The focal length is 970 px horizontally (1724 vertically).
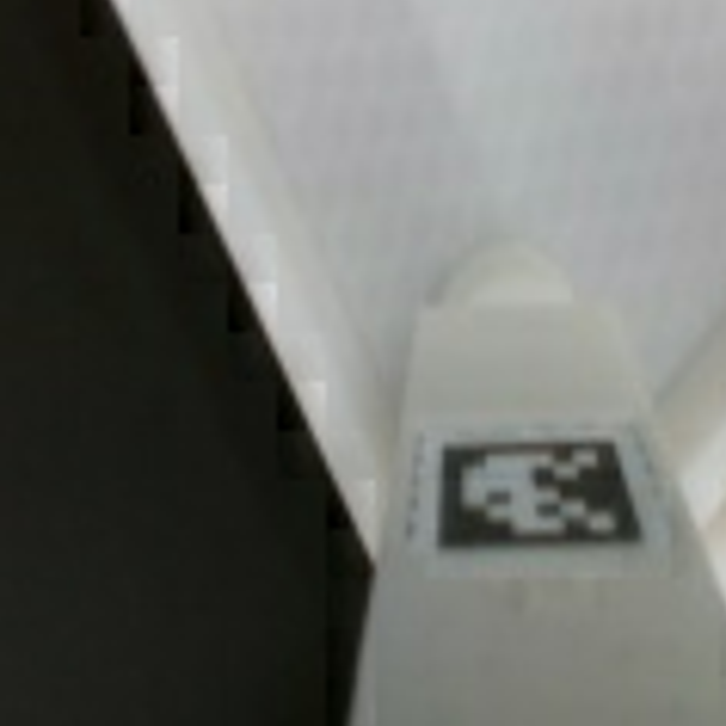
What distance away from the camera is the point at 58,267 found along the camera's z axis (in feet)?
0.620

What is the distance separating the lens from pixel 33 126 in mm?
186

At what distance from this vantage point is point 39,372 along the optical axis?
0.630 ft

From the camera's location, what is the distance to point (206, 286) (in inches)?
7.37

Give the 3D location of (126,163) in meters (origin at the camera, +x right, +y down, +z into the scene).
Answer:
(-0.043, -0.021, 0.185)

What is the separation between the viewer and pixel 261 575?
0.635ft

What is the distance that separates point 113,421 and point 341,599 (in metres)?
0.047

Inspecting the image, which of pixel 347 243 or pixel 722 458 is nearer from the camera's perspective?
pixel 722 458

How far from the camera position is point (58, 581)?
197mm

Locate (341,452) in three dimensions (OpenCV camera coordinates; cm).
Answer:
(-0.3, 0.8, 15.9)

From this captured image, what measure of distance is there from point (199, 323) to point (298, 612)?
0.037 m

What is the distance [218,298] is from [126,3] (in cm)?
4.3

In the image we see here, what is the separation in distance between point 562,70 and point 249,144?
0.186 feet

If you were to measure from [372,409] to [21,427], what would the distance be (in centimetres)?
6.9

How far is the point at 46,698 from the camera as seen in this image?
201 mm

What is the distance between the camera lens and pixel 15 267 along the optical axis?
19.0cm

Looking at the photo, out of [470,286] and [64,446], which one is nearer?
[470,286]

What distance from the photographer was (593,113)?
175 millimetres

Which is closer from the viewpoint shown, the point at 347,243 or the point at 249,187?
the point at 249,187

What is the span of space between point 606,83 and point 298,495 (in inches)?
2.89

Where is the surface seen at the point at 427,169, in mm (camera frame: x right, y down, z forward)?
(12, -20, 179)
